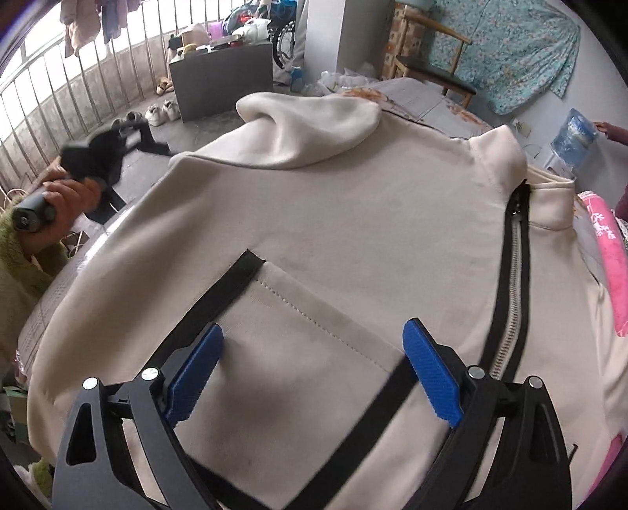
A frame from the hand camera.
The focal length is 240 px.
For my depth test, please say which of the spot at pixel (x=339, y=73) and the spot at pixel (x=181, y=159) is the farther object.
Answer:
The spot at pixel (x=339, y=73)
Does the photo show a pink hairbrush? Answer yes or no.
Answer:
No
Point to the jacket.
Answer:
(x=353, y=220)
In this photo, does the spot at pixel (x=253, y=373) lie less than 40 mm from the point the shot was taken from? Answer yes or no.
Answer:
No
